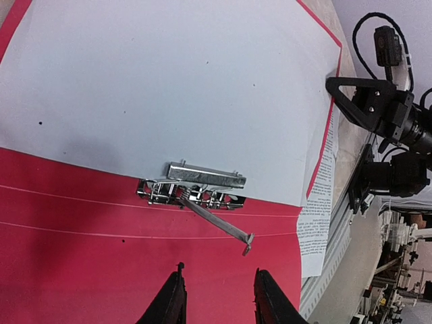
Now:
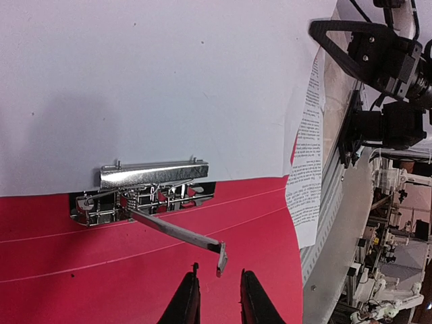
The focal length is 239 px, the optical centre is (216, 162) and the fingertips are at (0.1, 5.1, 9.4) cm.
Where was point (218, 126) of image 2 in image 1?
[253, 151]
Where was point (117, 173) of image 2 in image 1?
[182, 168]
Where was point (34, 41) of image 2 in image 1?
[132, 59]
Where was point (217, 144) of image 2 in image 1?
[251, 164]
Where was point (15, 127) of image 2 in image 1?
[110, 119]
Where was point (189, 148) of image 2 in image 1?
[233, 164]
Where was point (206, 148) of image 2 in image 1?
[245, 168]
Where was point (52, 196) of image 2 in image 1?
[129, 175]
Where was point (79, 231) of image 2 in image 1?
[140, 207]
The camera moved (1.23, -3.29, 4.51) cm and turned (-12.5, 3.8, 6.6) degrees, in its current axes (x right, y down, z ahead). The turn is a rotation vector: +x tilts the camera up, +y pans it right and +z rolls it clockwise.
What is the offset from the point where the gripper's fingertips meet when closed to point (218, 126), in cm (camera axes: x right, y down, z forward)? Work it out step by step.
Same point in image 1: (253, 151)
Lens distortion: small
Without the rotation = (253, 151) rotated by (12.5, -3.8, -6.6) degrees = (233, 94)
Shift in y = 94 - 126 = -32 px
Pixels from centre = 94 - 162 = -68 px
Depth = (focal length × move down - pixels from centre × move ahead) / shift = (239 × (-3.29) - (-68) × 4.51) / (-32) = (-786.31 - (-306.68)) / (-32) = -479.63 / (-32) = 15.0 cm
Right of the camera = (x - centre x) × depth / focal length = (218 - 216) × 15.0 / 239 = 0.1 cm
Down from the camera = (y - centre y) × depth / focal length = (126 - 162) × 15.0 / 239 = -2.3 cm
From the fingertips = (right, down, depth) - fingertips = (0.1, -2.3, 15.0) - (0.1, 5.1, 9.4) = (0.0, -7.4, 5.6) cm
Would the fingertips close on that exact spot? no
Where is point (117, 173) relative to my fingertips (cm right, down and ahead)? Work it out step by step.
Same point in image 1: (182, 168)
Lens distortion: small
Without the rotation = (182, 168) rotated by (12.5, -3.8, -6.6) degrees = (163, 120)
Shift in y = 120 - 173 = -53 px
Pixels from centre = 120 - 162 = -42 px
Depth = (focal length × move down - pixels from centre × move ahead) / shift = (239 × (-3.29) - (-42) × 4.51) / (-53) = (-786.31 - (-189.42)) / (-53) = -596.89 / (-53) = 11.3 cm
Right of the camera ≈ -5.0 cm
Down from the camera ≈ 0.5 cm
From the fingertips = (right, down, depth) - fingertips = (-5.0, 0.5, 11.3) - (0.1, 5.1, 9.4) = (-5.1, -4.6, 1.9) cm
Would the fingertips close on that exact spot? no
